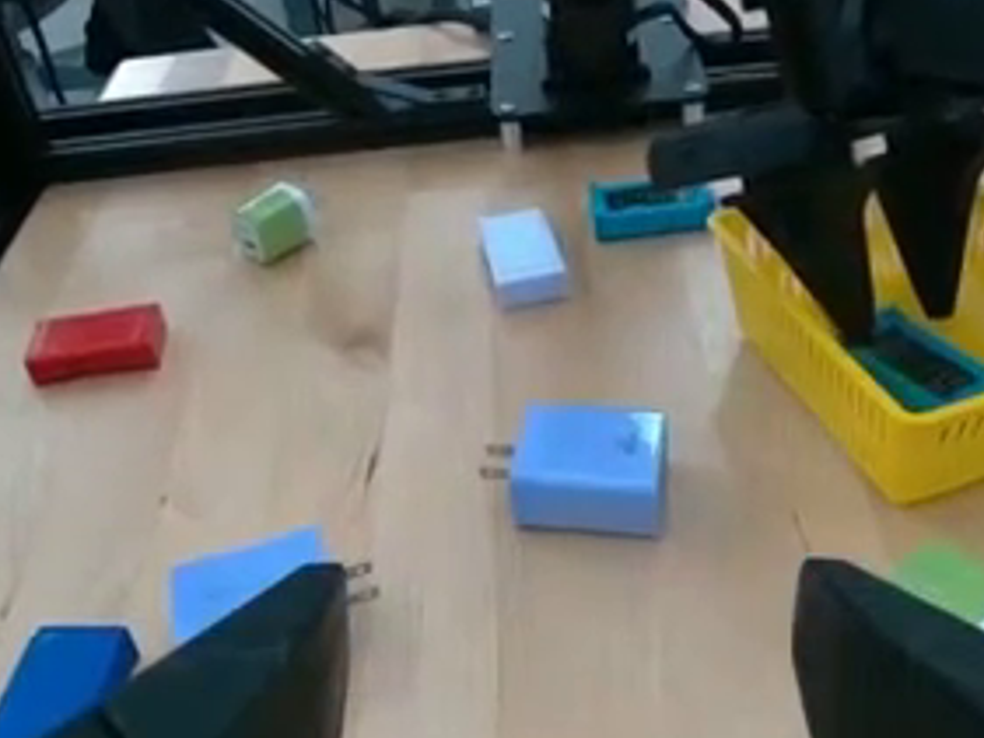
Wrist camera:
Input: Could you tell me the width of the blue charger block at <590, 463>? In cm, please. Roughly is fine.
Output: 6 cm
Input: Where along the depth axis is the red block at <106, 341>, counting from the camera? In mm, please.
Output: 542 mm
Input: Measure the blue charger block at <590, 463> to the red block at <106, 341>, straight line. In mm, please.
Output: 256 mm
